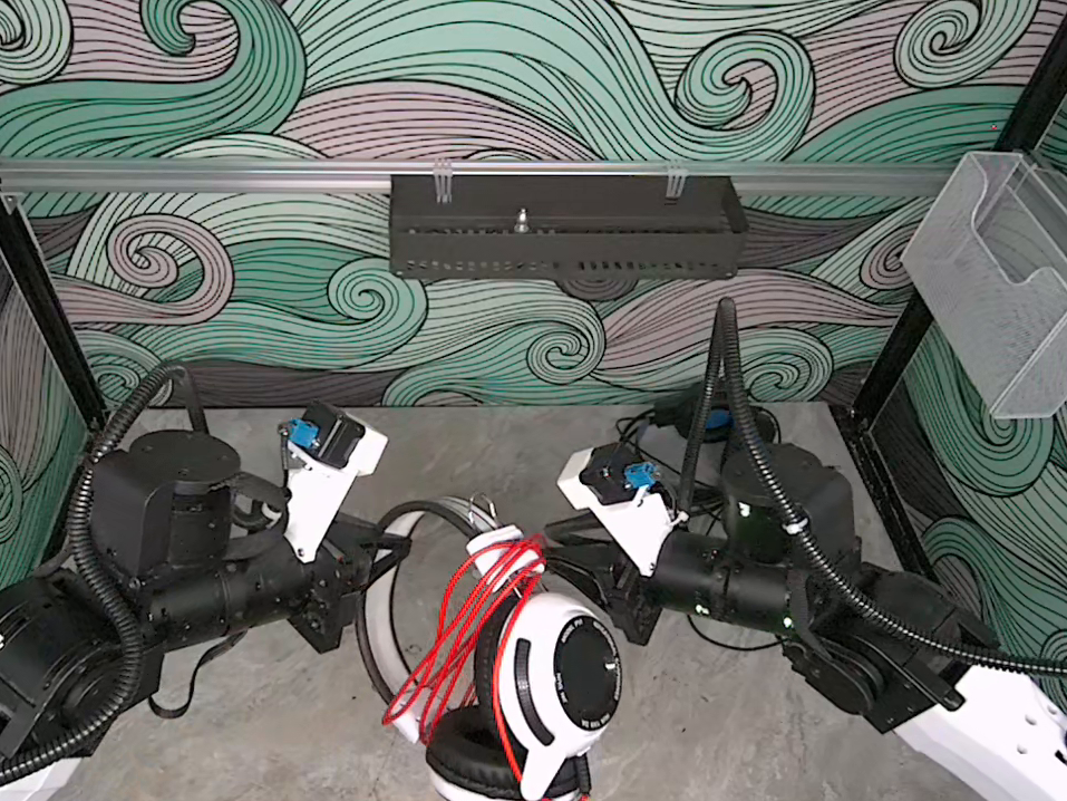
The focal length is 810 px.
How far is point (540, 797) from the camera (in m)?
0.460
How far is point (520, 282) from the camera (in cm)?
114.0
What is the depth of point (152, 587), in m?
0.411
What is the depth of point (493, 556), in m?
0.491
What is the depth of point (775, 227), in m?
1.065
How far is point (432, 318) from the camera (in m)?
1.178
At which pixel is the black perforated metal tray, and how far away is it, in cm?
(648, 227), 99.1 cm
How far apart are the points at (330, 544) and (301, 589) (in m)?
0.033
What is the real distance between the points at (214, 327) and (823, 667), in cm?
95.0
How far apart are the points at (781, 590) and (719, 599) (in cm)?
4.5
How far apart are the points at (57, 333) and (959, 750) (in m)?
1.137
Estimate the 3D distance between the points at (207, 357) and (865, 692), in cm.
99.4
